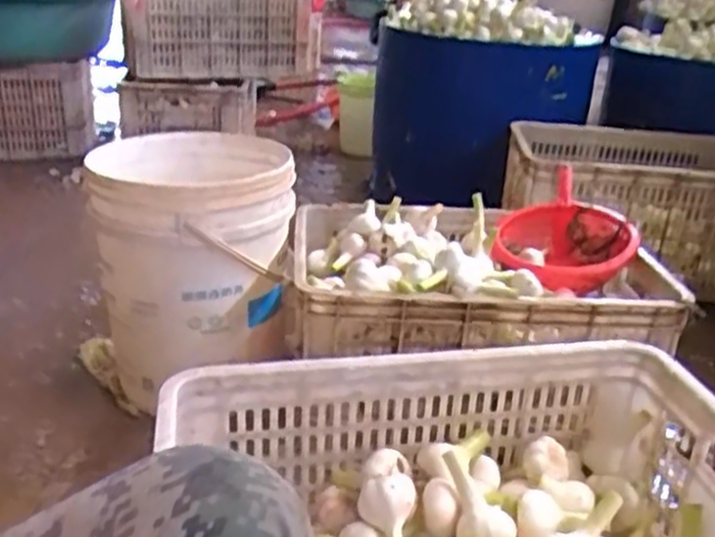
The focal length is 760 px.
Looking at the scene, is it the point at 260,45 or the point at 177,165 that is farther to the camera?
the point at 260,45

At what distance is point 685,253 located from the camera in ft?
5.698

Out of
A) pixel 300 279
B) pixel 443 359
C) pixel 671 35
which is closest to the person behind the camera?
pixel 443 359

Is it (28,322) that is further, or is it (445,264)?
(28,322)

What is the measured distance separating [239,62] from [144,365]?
1.516 m

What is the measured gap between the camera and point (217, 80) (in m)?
2.303

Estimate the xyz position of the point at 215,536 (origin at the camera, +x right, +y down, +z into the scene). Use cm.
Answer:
(-6.4, 12.1, 34.4)

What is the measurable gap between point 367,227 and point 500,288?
260 millimetres

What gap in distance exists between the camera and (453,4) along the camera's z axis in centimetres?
208.6

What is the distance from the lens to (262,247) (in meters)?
1.100

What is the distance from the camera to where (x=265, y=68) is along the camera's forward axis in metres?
2.438

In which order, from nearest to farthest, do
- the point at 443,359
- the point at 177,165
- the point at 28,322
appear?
1. the point at 443,359
2. the point at 177,165
3. the point at 28,322

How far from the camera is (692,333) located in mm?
1679

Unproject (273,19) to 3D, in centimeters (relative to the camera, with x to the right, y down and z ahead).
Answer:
(-26.2, -77.9, 237.9)

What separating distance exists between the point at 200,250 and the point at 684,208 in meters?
1.146

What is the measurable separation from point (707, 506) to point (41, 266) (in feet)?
5.108

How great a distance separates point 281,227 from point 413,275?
217 millimetres

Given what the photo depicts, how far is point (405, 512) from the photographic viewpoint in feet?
2.390

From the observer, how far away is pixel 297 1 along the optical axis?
7.777 ft

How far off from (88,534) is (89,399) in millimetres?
921

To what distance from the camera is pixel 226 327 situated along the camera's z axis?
3.638 feet

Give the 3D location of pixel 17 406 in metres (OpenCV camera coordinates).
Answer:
(-0.531, 0.215, 1.187)

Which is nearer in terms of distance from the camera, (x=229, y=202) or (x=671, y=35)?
(x=229, y=202)
